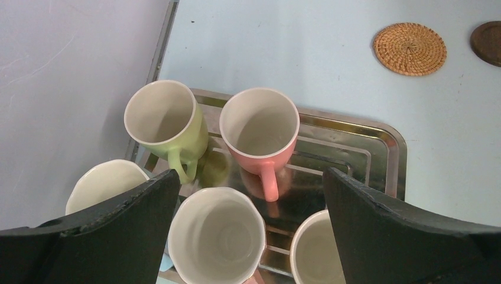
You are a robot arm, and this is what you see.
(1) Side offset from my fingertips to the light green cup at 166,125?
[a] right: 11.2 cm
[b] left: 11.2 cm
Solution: [b]
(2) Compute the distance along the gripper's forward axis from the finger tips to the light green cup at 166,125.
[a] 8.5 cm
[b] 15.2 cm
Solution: [b]
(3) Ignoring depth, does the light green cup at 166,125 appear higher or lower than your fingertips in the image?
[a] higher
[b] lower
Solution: [a]
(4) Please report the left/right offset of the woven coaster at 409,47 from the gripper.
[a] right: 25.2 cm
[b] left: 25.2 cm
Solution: [a]
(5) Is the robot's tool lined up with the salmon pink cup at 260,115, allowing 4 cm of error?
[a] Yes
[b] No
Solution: [b]
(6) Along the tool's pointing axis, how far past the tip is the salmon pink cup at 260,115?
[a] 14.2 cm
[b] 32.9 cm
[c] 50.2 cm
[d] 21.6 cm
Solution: [a]
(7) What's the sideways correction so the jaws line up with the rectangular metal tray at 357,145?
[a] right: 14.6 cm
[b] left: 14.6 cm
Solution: [a]
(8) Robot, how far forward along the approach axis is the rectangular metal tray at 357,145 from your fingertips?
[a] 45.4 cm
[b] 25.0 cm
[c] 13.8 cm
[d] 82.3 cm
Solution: [c]
